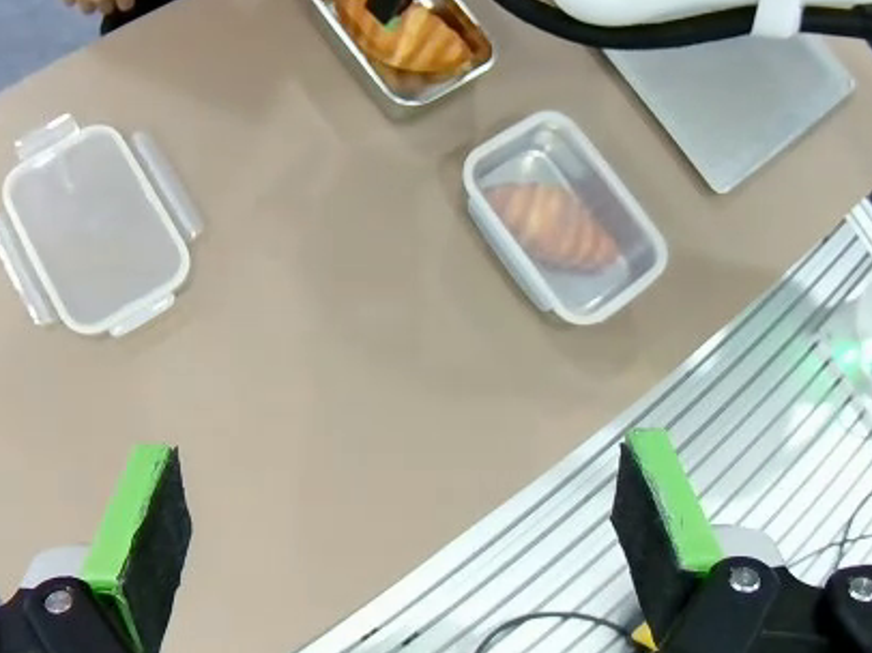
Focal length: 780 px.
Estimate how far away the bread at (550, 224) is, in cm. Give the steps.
Real span ≈ 11.5 cm
Edges: (512, 185), (595, 269)
Span in pixels = √((595 − 512)² + (269 − 185)²) = 118 px
Depth = focal length × real span / span in pixels = 780 × 11.5 / 118 = 76.0 cm
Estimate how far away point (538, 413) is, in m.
0.689
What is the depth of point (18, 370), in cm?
63.1
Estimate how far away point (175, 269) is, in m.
0.678
